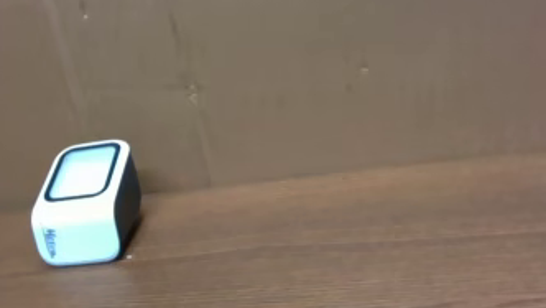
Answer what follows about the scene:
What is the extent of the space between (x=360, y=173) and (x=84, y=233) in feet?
1.011

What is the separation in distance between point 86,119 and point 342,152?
1.013 feet

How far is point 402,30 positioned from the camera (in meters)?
0.566

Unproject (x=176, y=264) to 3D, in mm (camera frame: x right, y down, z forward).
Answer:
(-91, 104, 492)

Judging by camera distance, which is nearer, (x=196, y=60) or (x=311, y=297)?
(x=311, y=297)

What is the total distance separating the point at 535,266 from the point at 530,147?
0.222 meters

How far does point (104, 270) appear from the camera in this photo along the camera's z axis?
1.637ft

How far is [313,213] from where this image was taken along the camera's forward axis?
547 mm

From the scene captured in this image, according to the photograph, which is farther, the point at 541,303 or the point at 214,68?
the point at 214,68

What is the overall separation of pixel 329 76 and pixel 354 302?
27.2 centimetres

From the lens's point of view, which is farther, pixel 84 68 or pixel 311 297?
pixel 84 68

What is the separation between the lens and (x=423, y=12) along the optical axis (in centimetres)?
55.8

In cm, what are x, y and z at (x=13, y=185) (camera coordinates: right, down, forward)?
(-34.6, 4.1, 68.7)

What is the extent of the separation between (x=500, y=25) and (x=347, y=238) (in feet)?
0.863

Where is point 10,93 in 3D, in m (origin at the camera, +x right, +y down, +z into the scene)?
(-0.320, -0.074, 0.636)

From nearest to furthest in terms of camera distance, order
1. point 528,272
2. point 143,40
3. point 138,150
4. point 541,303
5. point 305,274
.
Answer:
point 541,303, point 528,272, point 305,274, point 143,40, point 138,150

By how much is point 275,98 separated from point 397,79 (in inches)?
5.15

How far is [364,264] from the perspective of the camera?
446 mm

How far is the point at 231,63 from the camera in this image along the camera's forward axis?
1.954 ft

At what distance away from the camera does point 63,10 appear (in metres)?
0.591

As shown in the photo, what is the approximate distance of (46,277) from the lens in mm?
506

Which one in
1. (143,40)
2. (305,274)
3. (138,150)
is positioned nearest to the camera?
(305,274)

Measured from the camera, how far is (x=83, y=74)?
0.618m
